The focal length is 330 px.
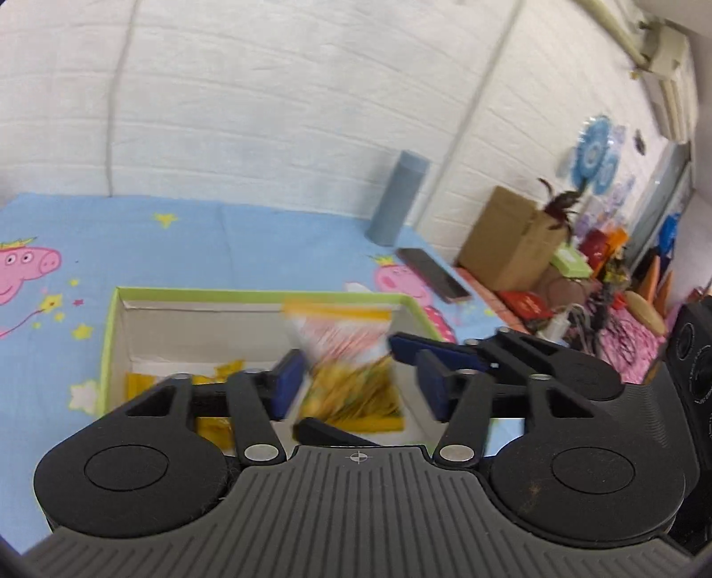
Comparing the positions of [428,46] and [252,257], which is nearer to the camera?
[252,257]

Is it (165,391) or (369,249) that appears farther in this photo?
(369,249)

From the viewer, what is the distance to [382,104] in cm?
56.2

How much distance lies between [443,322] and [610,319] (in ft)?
3.89

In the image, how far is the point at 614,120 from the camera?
908 mm

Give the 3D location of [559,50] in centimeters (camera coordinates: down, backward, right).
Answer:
(-61.2, -61.2, 52.4)

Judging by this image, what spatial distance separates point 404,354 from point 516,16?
0.78 metres

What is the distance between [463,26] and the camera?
500 mm

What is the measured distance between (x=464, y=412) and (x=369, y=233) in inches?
23.16

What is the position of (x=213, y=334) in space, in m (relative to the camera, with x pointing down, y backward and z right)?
(0.048, -0.264, -0.129)

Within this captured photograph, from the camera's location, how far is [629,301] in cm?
151.1

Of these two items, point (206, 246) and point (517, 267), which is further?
point (517, 267)

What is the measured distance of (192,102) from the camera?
1.346ft

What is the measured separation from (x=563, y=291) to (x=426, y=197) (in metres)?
0.53

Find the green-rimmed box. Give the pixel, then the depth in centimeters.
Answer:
(107,351), 15.9 centimeters

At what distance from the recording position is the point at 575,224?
4.032 feet

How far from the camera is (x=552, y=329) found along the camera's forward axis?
76.3 centimetres

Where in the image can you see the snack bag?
[345, 356]

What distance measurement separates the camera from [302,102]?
0.49 metres
